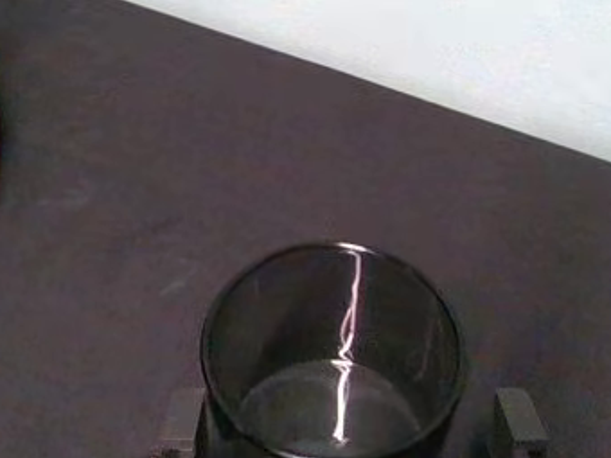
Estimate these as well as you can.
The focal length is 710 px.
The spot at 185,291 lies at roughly 26.1 cm from the camera.
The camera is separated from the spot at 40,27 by 38.9 cm.
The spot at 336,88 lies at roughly 35.2 cm from the camera.
